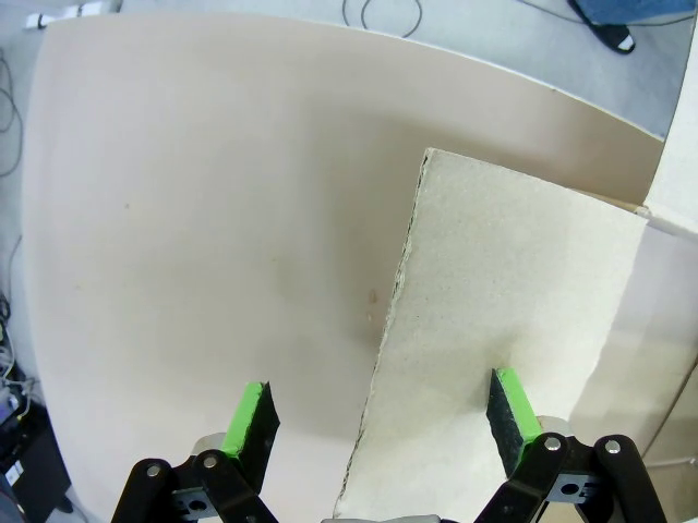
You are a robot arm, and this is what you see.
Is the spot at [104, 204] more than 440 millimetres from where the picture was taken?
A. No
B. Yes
A. No
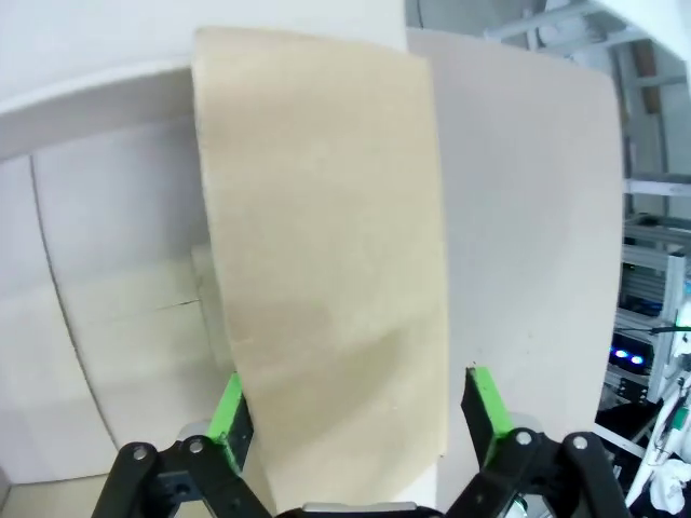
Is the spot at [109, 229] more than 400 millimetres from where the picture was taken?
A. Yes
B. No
B. No
